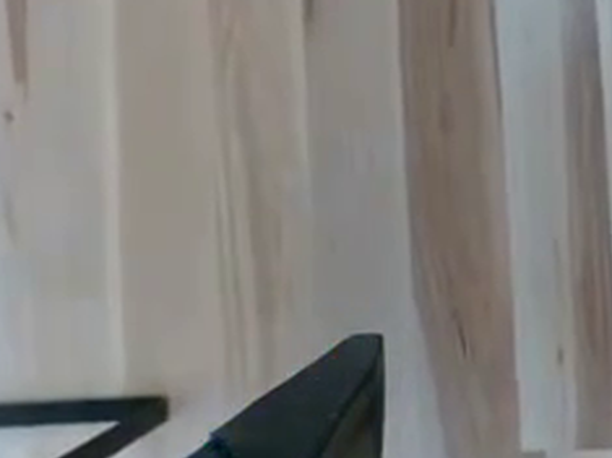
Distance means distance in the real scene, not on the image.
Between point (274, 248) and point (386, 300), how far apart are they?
0.186ft

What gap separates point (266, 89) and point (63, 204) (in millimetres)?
111

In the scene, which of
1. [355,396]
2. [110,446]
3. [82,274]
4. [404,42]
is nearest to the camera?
[355,396]

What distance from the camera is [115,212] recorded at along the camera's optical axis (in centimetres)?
41.4

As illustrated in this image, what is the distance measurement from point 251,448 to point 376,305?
1.002 ft

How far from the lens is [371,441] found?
0.308ft

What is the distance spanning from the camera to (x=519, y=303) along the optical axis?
1.181 feet

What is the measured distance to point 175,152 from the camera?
1.338 ft

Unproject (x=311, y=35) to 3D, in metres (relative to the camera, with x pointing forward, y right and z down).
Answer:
(0.392, 0.004, -0.089)

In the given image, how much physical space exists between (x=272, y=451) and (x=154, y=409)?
33.5 centimetres

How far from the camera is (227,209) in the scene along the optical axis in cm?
39.9

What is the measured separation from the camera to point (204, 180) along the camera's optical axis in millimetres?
403

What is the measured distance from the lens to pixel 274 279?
39.1 cm

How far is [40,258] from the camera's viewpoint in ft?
1.391

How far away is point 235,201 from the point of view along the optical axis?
0.398 m

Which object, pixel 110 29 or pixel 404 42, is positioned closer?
pixel 404 42

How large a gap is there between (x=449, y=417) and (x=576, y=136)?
136mm

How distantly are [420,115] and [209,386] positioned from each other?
15.6cm

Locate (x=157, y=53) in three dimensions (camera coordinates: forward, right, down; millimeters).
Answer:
(413, -67, -82)

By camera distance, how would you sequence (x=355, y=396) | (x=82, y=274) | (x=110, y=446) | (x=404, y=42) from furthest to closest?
(x=82, y=274)
(x=404, y=42)
(x=110, y=446)
(x=355, y=396)

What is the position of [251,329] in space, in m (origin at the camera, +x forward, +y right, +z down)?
(0.394, -0.023, 0.046)

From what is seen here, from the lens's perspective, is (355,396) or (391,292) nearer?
(355,396)
